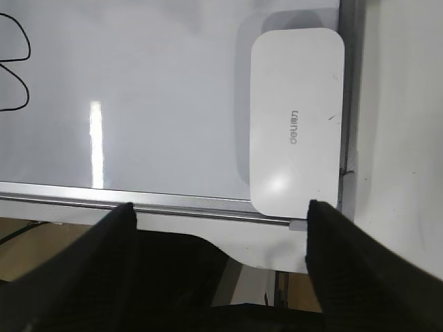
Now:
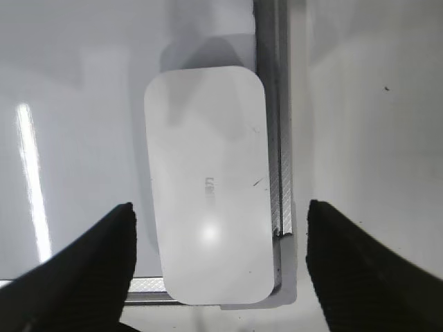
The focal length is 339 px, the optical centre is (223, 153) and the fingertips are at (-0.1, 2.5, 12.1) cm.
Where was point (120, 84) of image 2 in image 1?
[229, 43]
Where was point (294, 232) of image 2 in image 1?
[355, 172]
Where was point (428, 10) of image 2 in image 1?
out of view
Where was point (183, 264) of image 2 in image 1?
[268, 181]
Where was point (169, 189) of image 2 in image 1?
[263, 119]
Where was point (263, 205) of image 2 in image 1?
[335, 136]
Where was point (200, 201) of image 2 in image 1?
[285, 130]
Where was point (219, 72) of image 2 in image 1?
[310, 32]
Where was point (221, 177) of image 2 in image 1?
[304, 111]
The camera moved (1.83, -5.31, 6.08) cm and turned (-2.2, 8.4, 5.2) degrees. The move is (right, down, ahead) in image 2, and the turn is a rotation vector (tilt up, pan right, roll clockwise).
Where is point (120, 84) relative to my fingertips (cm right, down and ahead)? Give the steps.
Same point in image 1: (229, 43)
Lens distortion: small
Without the rotation = (229, 43) rotated by (2.2, -8.4, -5.2) degrees = (168, 29)
Shift in y = 29 - 84 = -55 px
Pixels from centre = 29 - 153 = -124 px
Depth = (focal length × move down - pixels from centre × move ahead) / shift = (339 × (-5.31) - (-124) × 6.08) / (-55) = (-1800.09 - (-753.92)) / (-55) = -1046.17 / (-55) = 19.0 cm
Right of the camera = (x - centre x) × depth / focal length = (120 - 223) × 19.0 / 339 = -5.8 cm
Down from the camera = (y - centre y) × depth / focal length = (84 - 153) × 19.0 / 339 = -3.9 cm
Offset = (right, down, depth) - fingertips = (-5.8, -3.9, 19.0) - (-0.1, 2.5, 12.1) = (-5.7, -6.4, 6.9) cm
Between the fingers? no
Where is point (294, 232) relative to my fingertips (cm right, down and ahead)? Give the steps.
Same point in image 1: (355, 172)
Lens distortion: small
Without the rotation = (355, 172) rotated by (2.2, -8.4, -5.2) degrees = (301, 149)
Shift in y = 149 - 232 = -83 px
Pixels from centre = 149 - 153 = -4 px
Depth = (focal length × move down - pixels from centre × move ahead) / shift = (339 × (-5.31) - (-4) × 6.08) / (-83) = (-1800.09 - (-24.32)) / (-83) = -1775.77 / (-83) = 21.4 cm
Right of the camera = (x - centre x) × depth / focal length = (294 - 223) × 21.4 / 339 = 4.5 cm
Down from the camera = (y - centre y) × depth / focal length = (232 - 153) × 21.4 / 339 = 5.0 cm
Offset = (right, down, depth) - fingertips = (4.5, 5.0, 21.4) - (-0.1, 2.5, 12.1) = (4.6, 2.5, 9.3) cm
Between the fingers? no
